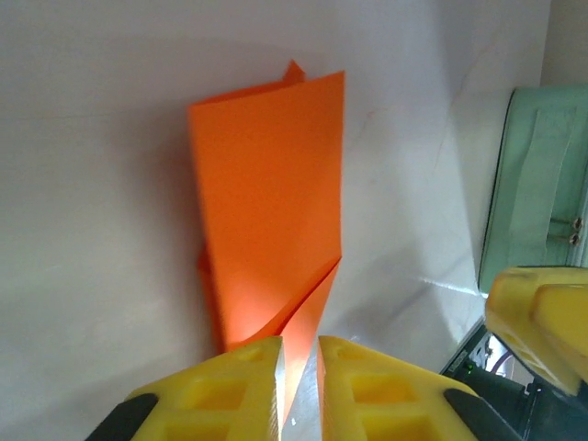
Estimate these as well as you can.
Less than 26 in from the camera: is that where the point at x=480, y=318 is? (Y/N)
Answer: Y
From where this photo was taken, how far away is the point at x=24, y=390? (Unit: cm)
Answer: It's about 10.6 cm away.
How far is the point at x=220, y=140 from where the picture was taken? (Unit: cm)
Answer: Roughly 11.8 cm.
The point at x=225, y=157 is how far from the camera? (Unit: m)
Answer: The depth is 0.121 m.
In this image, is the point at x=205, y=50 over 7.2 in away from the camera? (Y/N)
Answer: N
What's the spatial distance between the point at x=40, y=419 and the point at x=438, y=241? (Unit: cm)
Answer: It comes to 29.5 cm.
